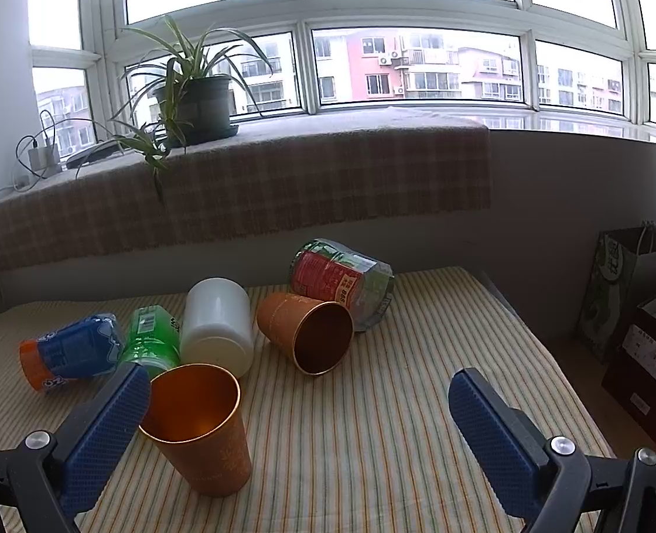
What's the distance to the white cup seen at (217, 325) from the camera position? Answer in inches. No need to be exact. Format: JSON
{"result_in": 12}

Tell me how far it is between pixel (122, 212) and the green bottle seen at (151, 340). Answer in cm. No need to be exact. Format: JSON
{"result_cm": 28}

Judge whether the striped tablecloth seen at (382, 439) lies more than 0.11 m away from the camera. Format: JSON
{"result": true}

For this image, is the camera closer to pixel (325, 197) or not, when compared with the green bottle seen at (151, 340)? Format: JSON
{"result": false}

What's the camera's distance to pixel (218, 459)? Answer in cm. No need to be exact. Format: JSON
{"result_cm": 20}

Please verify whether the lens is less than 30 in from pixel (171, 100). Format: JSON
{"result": true}

